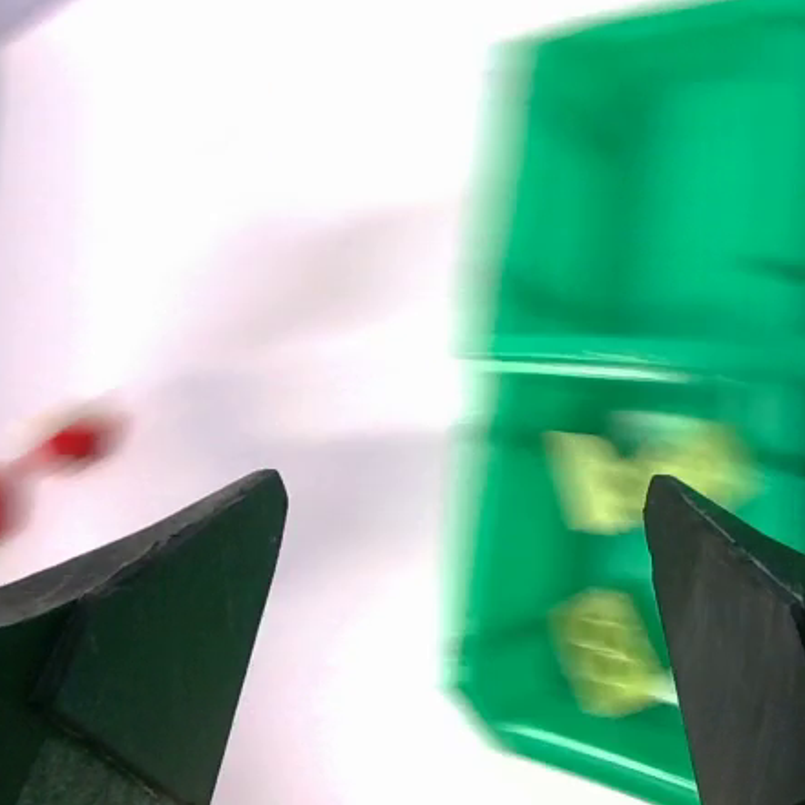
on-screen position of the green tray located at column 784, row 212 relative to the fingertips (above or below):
above
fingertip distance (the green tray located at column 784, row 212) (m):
0.16
